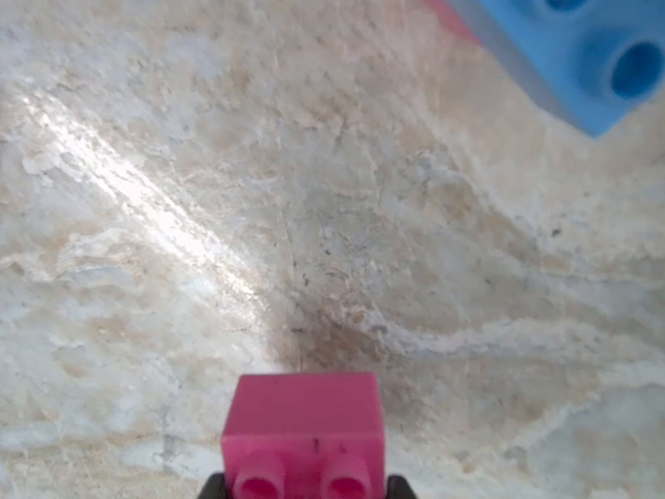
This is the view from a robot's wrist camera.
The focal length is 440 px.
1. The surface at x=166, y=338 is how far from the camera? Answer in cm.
12.4
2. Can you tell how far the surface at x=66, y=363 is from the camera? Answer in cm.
12.8
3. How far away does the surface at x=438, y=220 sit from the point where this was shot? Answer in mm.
111
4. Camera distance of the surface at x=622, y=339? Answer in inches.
4.7
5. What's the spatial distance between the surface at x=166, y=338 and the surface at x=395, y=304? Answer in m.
0.065
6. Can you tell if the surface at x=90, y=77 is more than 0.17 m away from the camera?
no
